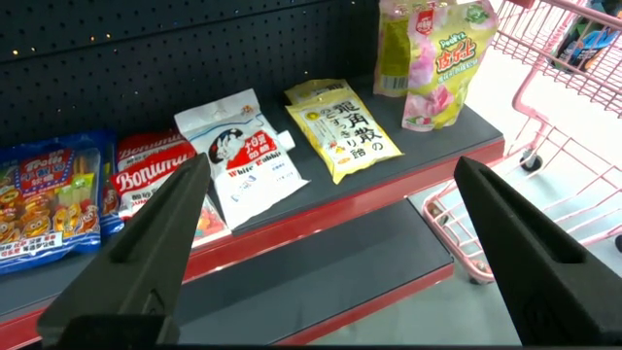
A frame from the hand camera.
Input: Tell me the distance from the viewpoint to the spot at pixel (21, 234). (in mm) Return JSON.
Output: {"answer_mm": 412}
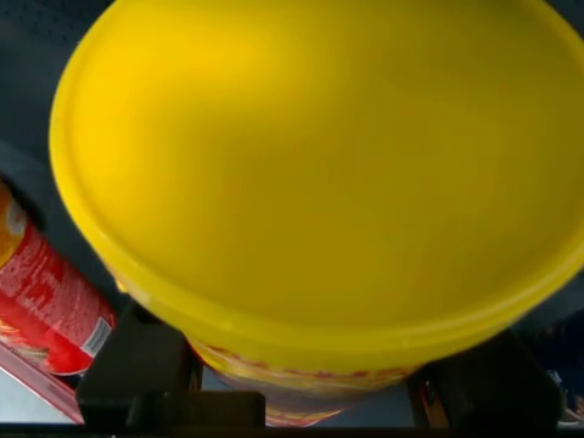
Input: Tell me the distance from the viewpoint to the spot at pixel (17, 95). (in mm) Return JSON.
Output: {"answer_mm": 426}
